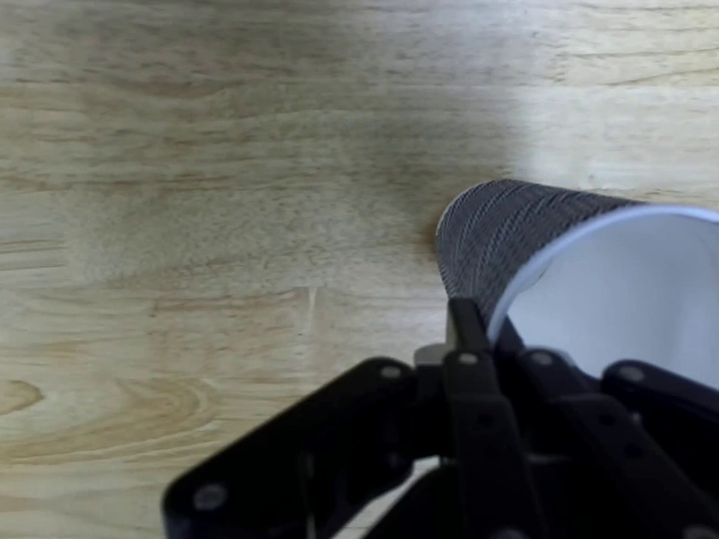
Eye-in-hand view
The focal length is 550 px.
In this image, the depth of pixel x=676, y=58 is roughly 26.5 centimetres.
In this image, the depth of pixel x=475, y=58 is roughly 26.6 centimetres.
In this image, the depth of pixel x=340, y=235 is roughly 28.5 centimetres.
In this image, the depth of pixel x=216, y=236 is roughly 28.6 centimetres.
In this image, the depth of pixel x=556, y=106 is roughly 27.0 centimetres.
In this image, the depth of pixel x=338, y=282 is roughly 29.1 centimetres.
